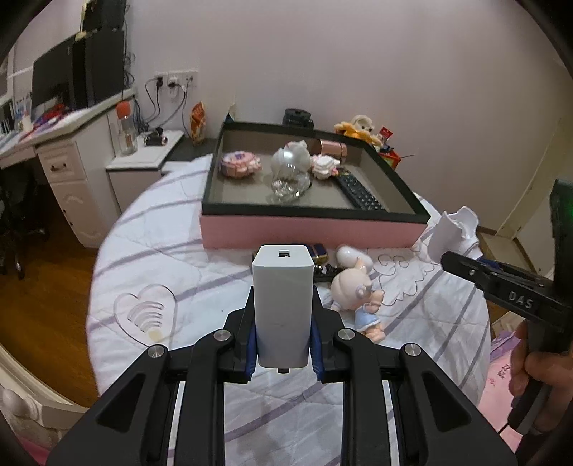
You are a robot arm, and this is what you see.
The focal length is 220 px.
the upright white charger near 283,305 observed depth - 8.0 centimetres.
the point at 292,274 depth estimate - 7.9 centimetres.
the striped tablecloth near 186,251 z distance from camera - 21.6 centimetres.
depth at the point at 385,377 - 6.4 centimetres.
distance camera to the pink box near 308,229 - 22.6 centimetres.
